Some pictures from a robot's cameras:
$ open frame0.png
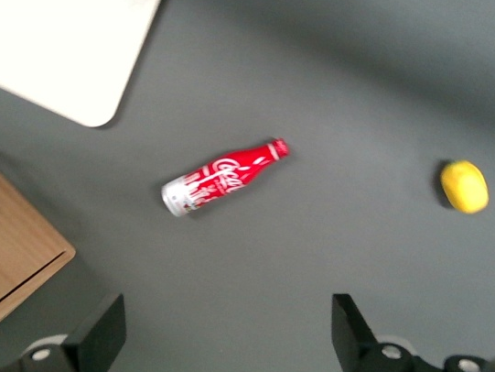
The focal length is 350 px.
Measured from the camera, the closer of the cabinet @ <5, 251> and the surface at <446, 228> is the cabinet @ <5, 251>.
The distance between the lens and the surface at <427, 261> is 58.5 cm.
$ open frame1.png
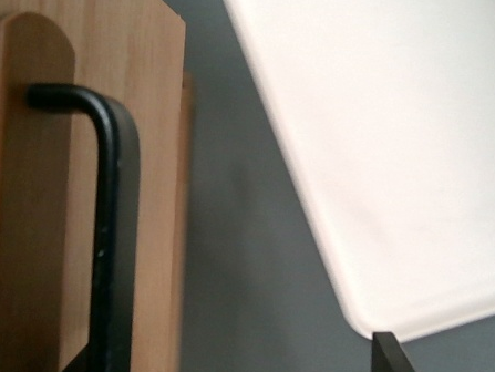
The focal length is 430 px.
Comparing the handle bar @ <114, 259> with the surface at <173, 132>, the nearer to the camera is the handle bar @ <114, 259>.
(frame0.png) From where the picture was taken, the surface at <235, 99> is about 52.3 cm away.
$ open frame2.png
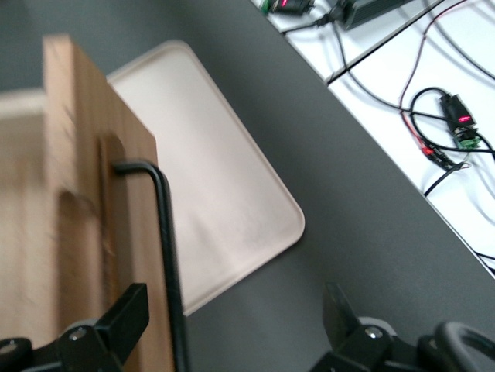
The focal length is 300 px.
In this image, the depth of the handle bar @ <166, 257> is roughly 17.6 cm.
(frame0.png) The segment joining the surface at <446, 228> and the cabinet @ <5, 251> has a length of 64.5 cm.
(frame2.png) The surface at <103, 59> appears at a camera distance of 52.0 cm.
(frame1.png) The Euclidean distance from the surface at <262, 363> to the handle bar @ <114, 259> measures 31.2 cm.
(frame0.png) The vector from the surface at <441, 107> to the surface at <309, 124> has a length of 20.2 cm.
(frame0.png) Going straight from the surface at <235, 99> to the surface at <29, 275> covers 36.8 cm.
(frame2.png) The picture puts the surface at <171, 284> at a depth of 17.2 cm.
